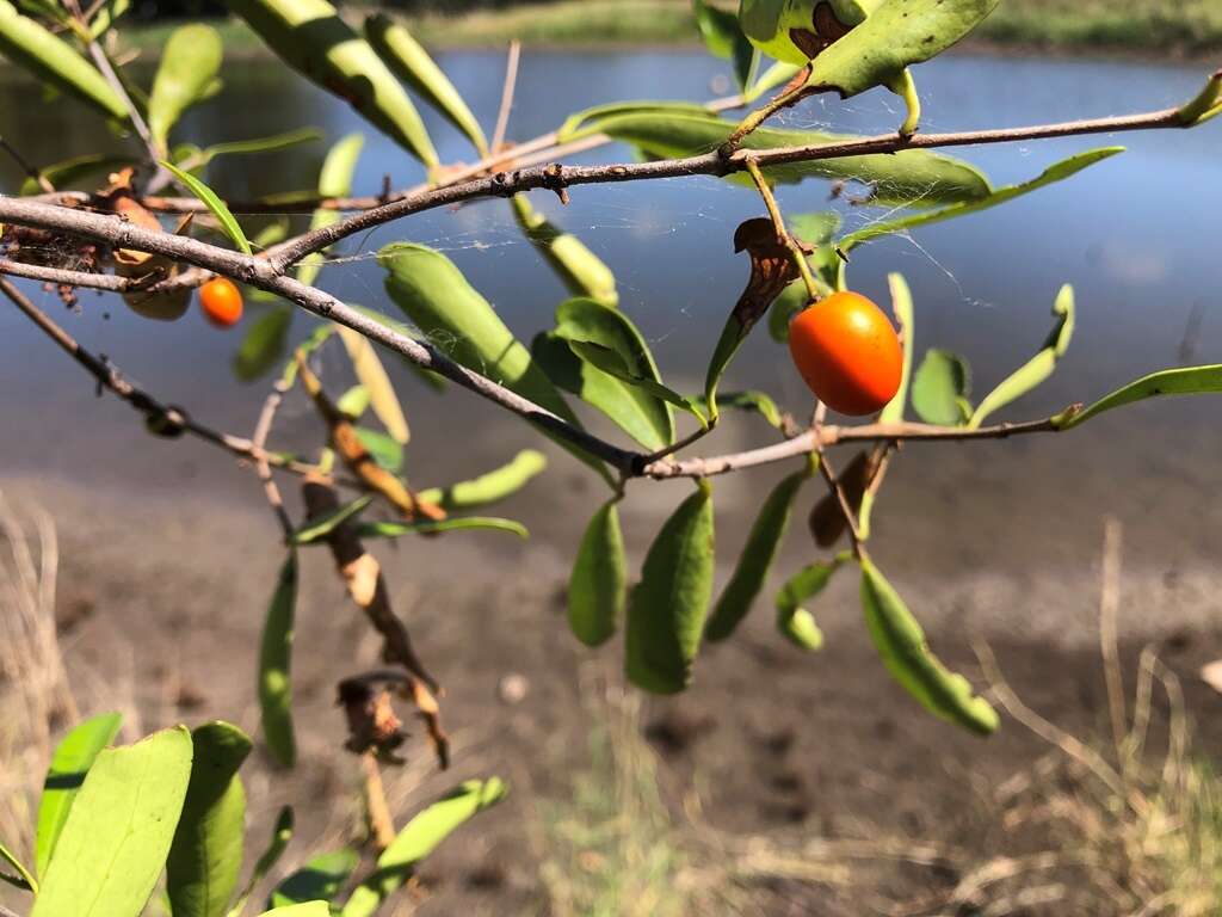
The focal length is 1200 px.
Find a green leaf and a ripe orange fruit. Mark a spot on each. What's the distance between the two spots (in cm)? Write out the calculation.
Green leaf: at (872, 171), depth ≈ 12.7 cm
Ripe orange fruit: at (847, 354), depth ≈ 12.2 cm
Difference across the image ≈ 2.0 cm
Depth difference = 12.7 - 12.2 = 0.5 cm
Total distance = √(difference across the image² + depth difference²) = √(2.0² + 0.5²) = 2.1 cm
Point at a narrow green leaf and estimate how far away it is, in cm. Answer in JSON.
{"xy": [981, 203], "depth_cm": 13.3}
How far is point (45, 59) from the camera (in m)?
0.183
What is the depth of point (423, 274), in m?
0.151
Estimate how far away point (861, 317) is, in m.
0.122
